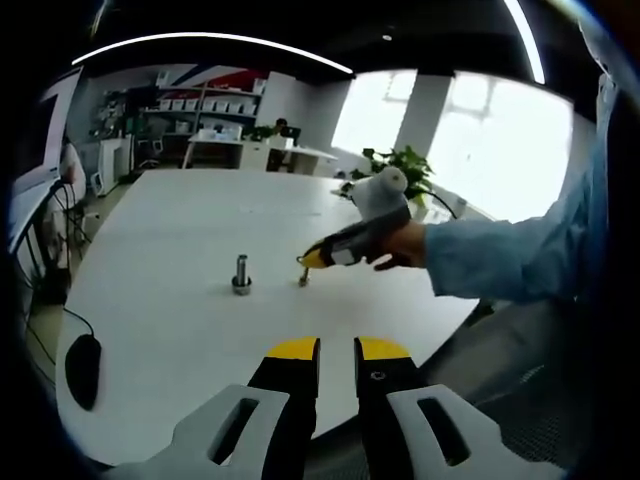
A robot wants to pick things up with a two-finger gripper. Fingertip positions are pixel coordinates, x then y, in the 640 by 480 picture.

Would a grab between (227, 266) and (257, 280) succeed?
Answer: Yes

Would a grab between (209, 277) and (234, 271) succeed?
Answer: No

